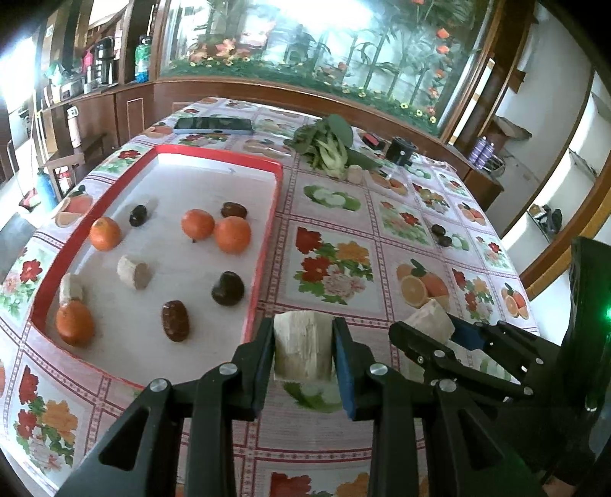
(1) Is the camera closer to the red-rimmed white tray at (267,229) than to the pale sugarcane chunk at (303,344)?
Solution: No
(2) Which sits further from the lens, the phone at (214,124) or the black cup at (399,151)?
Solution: The black cup
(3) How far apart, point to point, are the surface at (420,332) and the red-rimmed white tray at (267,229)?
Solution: 156 mm
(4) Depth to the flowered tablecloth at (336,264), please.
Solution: 251 mm
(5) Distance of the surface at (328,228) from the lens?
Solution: 284 mm
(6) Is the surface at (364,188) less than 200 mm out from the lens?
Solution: No
